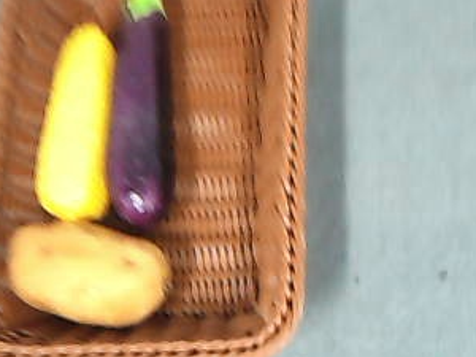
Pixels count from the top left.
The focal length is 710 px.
Lit by the same flash from equal distance, which of the wicker basket @ (213,132) or the potato would block less of the light? Format: JSON
Answer: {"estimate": "the potato"}
Suppose you set the potato and the wicker basket @ (213,132) one over the other. Which one could fully conceal the other beneath it, the potato or the wicker basket @ (213,132)? Format: JSON
Answer: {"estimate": "the wicker basket"}
If you kept only the pixel columns with index below width / 2, would the potato still be visible? Format: JSON
Answer: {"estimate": "yes"}
If the robot grabbed at the view's centre and missed the corn cob, on which side of the corn cob did that attempt land, right or left? Format: JSON
Answer: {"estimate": "right"}
Is the corn cob lost if only the right half of the frame is kept? Format: JSON
Answer: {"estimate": "yes"}
